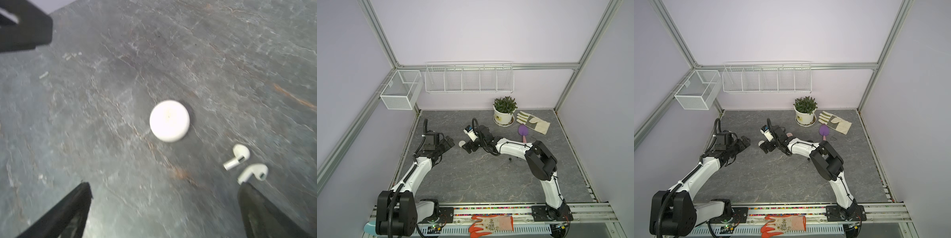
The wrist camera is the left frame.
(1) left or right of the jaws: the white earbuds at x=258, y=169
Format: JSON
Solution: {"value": "right"}
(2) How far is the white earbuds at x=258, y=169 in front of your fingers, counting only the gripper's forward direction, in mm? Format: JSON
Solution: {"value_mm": 57}
